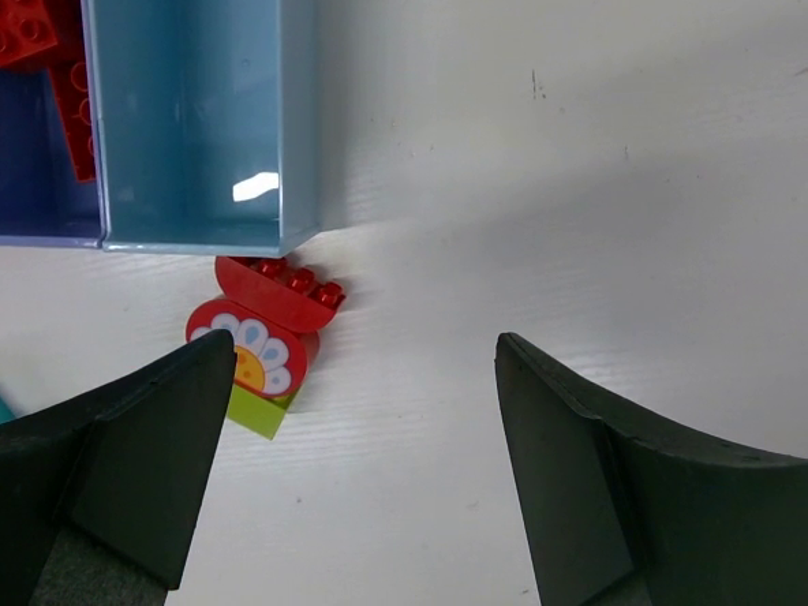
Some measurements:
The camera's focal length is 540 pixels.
Seen from the wrist camera, if the gripper carried a box over to the red bricks at (21,17), which way would the gripper move, right or left? -> Left.
Using clock directions with 12 straight ahead, is the red bricks at (21,17) nearer 9 o'clock or 3 o'clock for someone behind the camera facing the same way? -> 9 o'clock.
